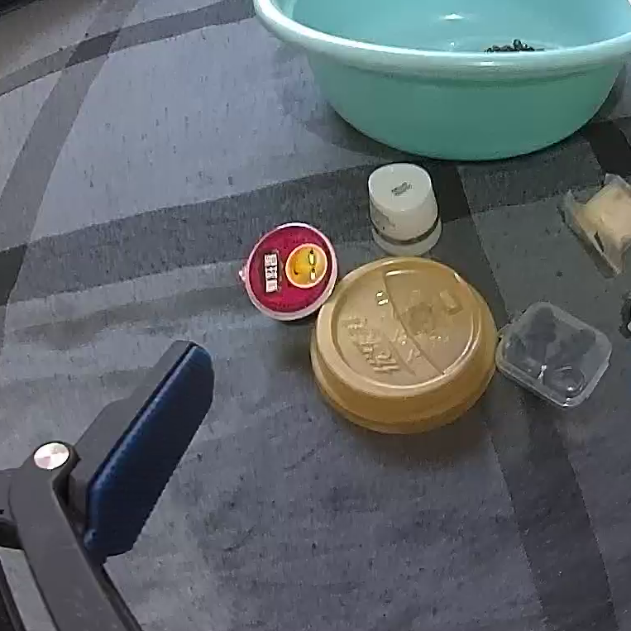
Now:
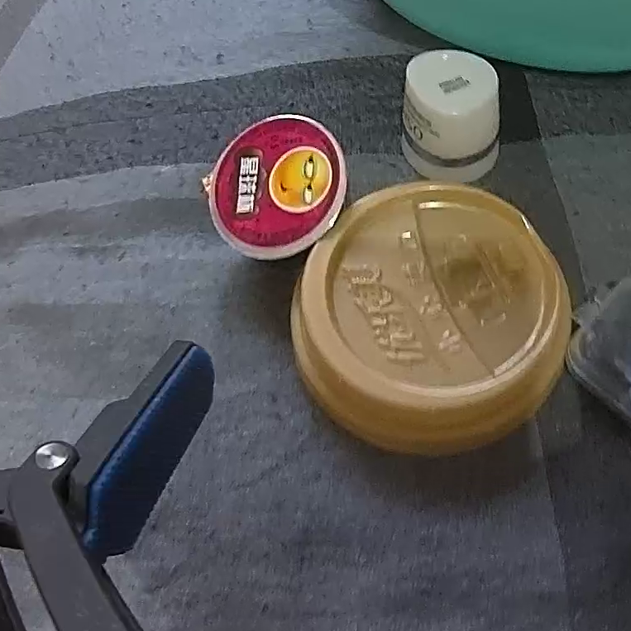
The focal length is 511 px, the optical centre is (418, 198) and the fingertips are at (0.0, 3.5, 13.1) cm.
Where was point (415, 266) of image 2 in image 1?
[387, 312]
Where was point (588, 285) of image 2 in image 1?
[509, 313]
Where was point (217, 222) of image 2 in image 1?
[253, 300]
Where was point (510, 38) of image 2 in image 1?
[445, 144]
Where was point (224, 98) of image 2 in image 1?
[240, 211]
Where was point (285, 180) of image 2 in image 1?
[296, 267]
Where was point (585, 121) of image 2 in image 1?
[503, 197]
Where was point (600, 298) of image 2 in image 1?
[516, 320]
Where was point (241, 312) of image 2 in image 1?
[276, 358]
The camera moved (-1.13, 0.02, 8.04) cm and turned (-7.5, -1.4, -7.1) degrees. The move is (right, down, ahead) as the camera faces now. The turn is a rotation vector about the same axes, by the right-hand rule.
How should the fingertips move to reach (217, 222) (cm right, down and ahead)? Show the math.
Same point in image 1: (253, 300)
Lens distortion: small
Without the rotation = (253, 300) rotated by (7.5, 1.4, 7.1) degrees = (262, 212)
Parallax in x = 262 - 217 = 45 px
Pixels from centre = 262 - 418 = -156 px
Depth = (focal length * move right - pixels from centre * move ahead) / parallax = (511 * (-1.13) - (-156) * 8.04) / 45 = (-577.43 - (-1254.24)) / 45 = 676.81 / 45 = 15.0 cm
Right of the camera ≈ -6.3 cm
Down from the camera ≈ 0.7 cm
Offset = (right, down, depth) - fingertips = (-6.3, 0.7, 15.0) - (0.0, 3.5, 13.1) = (-6.3, -2.8, 1.9) cm
Would closing now pinch that exact spot? no
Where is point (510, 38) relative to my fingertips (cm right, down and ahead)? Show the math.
Same point in image 1: (445, 144)
Lens distortion: too large to triangulate
Estimated depth ≈ 19.6 cm
Right of the camera ≈ 3.7 cm
Down from the camera ≈ -6.5 cm
Offset = (right, down, depth) - fingertips = (3.7, -6.5, 19.6) - (0.0, 3.5, 13.1) = (3.7, -10.0, 6.5) cm
Would closing now pinch that exact spot? no
